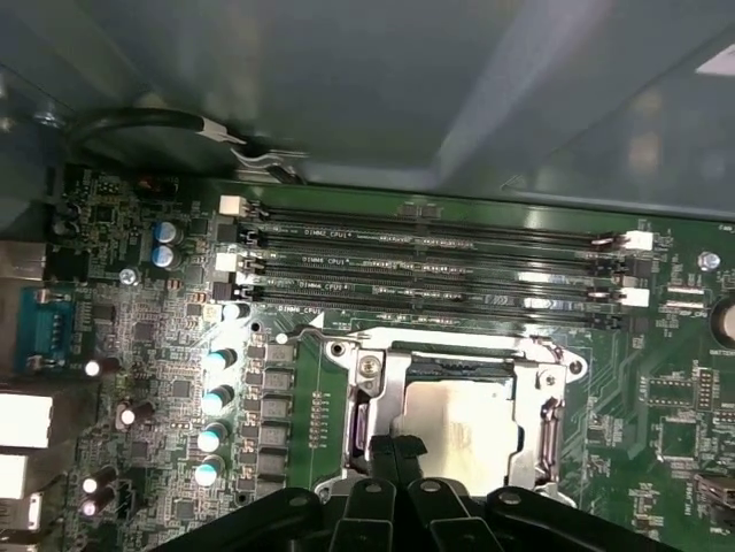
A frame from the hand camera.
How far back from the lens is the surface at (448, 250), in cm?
17.7 centimeters

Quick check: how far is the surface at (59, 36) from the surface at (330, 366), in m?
0.128 meters

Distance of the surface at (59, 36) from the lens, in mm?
88 millimeters

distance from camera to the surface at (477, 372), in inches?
6.8 inches

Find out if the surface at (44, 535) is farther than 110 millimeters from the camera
yes

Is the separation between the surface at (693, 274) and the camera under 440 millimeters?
yes

